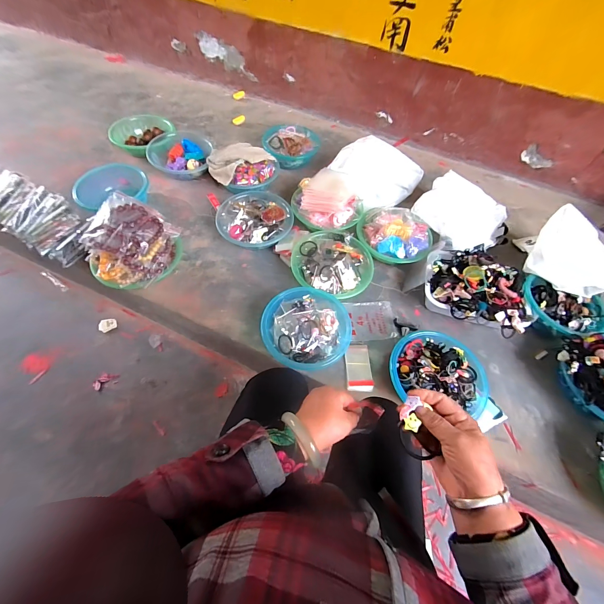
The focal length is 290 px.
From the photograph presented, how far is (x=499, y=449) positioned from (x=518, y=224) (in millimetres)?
874

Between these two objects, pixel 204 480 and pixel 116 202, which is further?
pixel 116 202

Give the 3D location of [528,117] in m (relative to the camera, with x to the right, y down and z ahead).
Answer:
(0.870, -0.707, 1.102)

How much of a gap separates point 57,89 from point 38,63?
0.355m

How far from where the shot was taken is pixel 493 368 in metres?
0.779

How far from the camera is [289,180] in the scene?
1.147 m

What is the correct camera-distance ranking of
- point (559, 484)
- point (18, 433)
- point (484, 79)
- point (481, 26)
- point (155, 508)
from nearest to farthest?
1. point (155, 508)
2. point (559, 484)
3. point (18, 433)
4. point (481, 26)
5. point (484, 79)

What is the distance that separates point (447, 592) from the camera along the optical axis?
0.233m

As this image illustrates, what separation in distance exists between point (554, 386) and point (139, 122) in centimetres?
167.2

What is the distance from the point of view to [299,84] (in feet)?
4.426

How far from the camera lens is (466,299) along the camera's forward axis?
0.754m

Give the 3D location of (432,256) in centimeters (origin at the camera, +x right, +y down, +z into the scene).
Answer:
(39.5, -13.8, 87.3)

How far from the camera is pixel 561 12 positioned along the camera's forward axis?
0.891m

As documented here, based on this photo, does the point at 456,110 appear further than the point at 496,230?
Yes

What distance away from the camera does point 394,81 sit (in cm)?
118.4

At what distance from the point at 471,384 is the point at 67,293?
4.203 feet

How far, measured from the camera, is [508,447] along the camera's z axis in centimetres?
68.0

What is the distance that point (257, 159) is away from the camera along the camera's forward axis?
3.293 ft

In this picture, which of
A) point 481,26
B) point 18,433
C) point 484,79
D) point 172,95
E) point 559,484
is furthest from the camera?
point 172,95

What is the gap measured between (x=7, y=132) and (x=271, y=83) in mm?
1124

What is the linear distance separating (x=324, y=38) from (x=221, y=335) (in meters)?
1.275

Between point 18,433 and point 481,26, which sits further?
point 481,26

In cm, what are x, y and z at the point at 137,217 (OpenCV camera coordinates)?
(-42.0, -21.6, 73.2)
